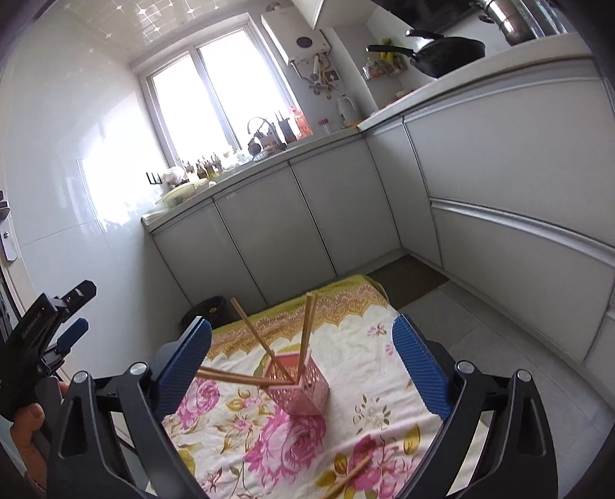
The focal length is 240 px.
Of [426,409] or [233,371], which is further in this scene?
[233,371]

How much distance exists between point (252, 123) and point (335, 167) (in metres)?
0.89

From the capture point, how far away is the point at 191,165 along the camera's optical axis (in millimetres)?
1496

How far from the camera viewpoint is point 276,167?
105.5 cm

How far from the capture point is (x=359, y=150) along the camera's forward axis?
1.07 metres

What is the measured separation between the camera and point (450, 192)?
0.64 m

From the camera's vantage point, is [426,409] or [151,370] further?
[426,409]

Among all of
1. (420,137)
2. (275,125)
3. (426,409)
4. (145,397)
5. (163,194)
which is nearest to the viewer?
(145,397)

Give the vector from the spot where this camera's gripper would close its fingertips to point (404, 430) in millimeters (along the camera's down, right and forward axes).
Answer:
(209, 138, 109)

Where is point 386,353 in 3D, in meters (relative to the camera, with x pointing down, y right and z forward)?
(0.187, 0.156, 0.398)

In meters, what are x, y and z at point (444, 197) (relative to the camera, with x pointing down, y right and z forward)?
(-0.190, 0.477, 0.683)

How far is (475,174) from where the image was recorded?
492mm

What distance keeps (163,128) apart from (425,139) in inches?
72.03

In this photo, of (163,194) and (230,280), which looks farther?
(163,194)

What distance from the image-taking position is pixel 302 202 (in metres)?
1.11

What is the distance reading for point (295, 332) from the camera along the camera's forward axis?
578 mm

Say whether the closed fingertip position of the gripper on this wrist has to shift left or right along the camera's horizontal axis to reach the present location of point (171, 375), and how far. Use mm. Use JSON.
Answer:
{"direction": "left", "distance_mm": 49}

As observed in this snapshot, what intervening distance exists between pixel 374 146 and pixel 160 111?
66.69 inches

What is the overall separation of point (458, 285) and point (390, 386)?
2.444ft

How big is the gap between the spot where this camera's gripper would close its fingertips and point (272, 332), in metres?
0.52

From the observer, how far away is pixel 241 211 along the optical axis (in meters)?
1.09

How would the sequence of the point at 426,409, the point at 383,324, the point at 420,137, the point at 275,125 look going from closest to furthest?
1. the point at 426,409
2. the point at 383,324
3. the point at 420,137
4. the point at 275,125

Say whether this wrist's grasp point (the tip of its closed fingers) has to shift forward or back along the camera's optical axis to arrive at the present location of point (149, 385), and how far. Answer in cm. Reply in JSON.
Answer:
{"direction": "back", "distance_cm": 6.9}

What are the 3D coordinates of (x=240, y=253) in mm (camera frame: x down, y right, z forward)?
(-3, -311, 1149)

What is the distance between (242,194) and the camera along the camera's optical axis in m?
1.07

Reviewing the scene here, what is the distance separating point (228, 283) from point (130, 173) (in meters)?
0.85

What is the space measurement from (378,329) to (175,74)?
7.378 feet
